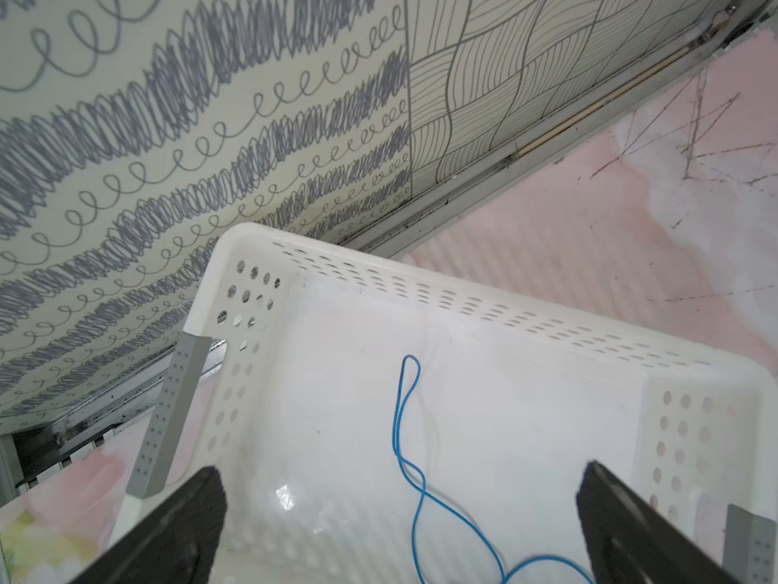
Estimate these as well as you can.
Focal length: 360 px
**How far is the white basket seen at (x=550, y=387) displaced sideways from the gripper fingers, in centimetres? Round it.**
It's 10 centimetres right.

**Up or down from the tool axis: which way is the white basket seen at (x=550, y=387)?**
Go down.

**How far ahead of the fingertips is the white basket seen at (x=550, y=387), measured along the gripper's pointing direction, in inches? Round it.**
Looks like 5 inches.

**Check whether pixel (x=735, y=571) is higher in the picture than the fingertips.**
No.

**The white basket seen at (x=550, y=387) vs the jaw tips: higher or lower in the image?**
The white basket seen at (x=550, y=387) is higher in the image.

